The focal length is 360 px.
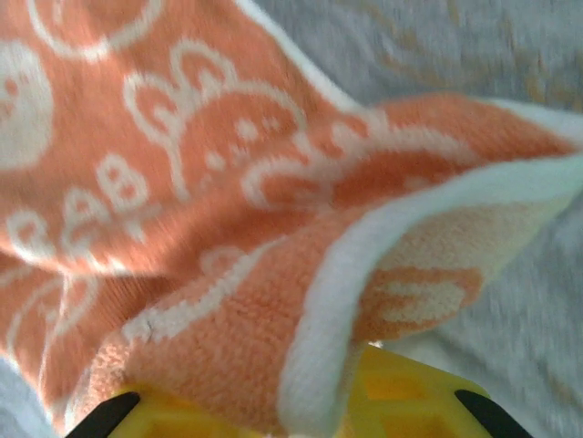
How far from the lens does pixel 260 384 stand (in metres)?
0.059

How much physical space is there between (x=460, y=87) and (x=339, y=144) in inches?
1.71

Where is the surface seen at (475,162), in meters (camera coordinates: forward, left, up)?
(0.090, -0.046, 0.014)

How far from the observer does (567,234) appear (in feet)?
0.325

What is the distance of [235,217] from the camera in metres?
0.115

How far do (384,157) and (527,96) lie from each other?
47 millimetres

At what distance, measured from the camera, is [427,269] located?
3.42 inches

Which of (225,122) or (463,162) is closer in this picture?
(463,162)

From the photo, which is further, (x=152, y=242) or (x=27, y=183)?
(x=27, y=183)

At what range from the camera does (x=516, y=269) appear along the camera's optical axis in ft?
0.338

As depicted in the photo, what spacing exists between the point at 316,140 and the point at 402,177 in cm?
2.7

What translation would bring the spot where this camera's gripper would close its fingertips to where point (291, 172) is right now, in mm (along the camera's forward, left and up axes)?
(14, 2, 50)

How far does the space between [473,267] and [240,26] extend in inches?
4.32

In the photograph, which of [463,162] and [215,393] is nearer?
[215,393]

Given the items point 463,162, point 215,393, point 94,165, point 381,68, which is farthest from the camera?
point 94,165

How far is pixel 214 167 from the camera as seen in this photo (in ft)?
0.396

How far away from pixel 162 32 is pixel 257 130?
51mm

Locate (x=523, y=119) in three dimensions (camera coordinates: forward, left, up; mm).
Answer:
(86, -57, 24)

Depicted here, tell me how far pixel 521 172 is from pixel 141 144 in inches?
4.73

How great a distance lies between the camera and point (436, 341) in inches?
4.34

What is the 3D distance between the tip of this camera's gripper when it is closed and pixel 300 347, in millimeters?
36

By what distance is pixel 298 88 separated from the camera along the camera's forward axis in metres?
0.122

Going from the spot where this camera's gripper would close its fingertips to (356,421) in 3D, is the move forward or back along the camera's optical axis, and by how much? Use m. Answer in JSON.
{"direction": "back", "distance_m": 0.035}

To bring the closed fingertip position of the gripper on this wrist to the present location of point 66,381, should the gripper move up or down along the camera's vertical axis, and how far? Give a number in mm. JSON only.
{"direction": "down", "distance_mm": 19}

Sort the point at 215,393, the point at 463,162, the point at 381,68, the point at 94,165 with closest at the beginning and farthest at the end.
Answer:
the point at 215,393 → the point at 463,162 → the point at 381,68 → the point at 94,165

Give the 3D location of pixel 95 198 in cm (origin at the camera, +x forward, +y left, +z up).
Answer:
(13.7, 7.7, 0.8)

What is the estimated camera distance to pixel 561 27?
10.0 cm
